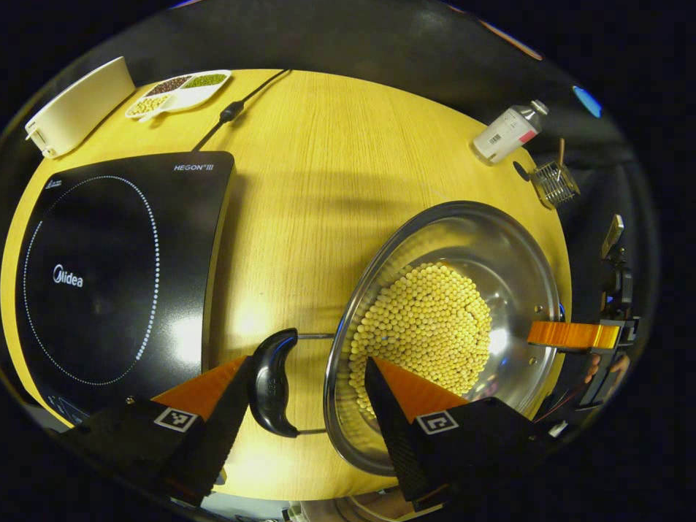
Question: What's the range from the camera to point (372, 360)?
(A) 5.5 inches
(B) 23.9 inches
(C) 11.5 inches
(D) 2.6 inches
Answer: A

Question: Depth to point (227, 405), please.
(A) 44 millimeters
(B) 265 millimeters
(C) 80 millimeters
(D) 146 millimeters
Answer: C

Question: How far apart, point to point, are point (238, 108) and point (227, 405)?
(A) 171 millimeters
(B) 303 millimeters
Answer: B

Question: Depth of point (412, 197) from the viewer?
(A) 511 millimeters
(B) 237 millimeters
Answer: B

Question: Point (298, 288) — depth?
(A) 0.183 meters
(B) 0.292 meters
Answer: A

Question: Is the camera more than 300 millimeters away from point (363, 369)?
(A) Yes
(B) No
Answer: B

